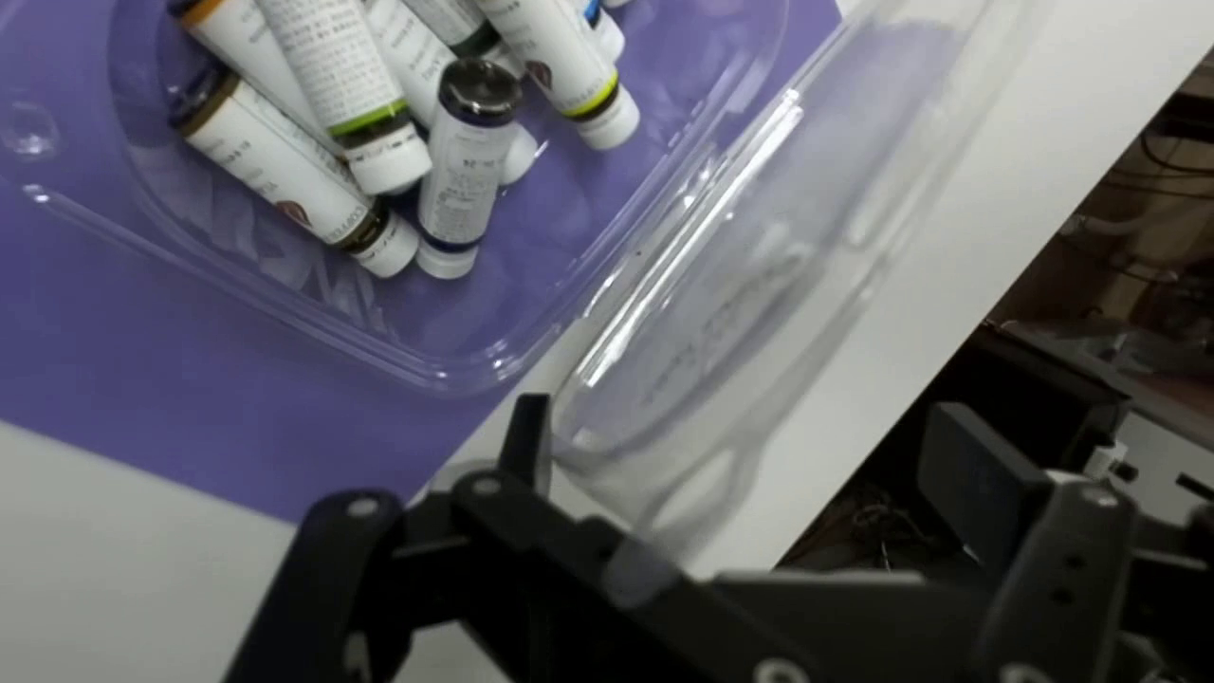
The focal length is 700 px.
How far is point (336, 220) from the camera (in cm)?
22.5
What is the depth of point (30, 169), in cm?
19.5
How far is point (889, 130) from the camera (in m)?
0.38
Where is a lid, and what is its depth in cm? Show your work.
Position in the image: (390, 162)
Opposite edges: (356, 179), (426, 149)
Size in pixels = sqrt((426 - 356)^2 + (179 - 149)^2) = 76 px
Real size ≈ 2.2 cm
Depth = focal length * real size / size in pixels = 700 * 2.2 / 76 = 20.3 cm
